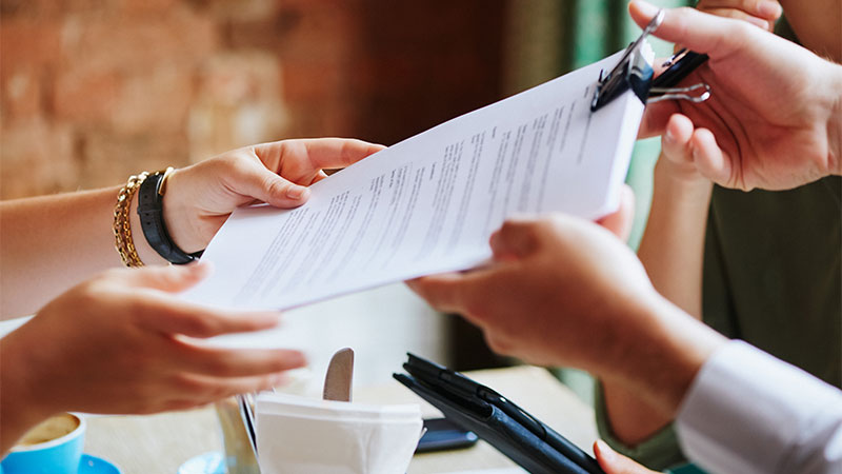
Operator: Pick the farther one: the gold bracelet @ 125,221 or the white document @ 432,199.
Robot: From the camera's viewpoint, the farther of the gold bracelet @ 125,221 and the white document @ 432,199 is the gold bracelet.
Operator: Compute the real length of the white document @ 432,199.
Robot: The span of the white document @ 432,199 along its longest direction is 10.4 inches.
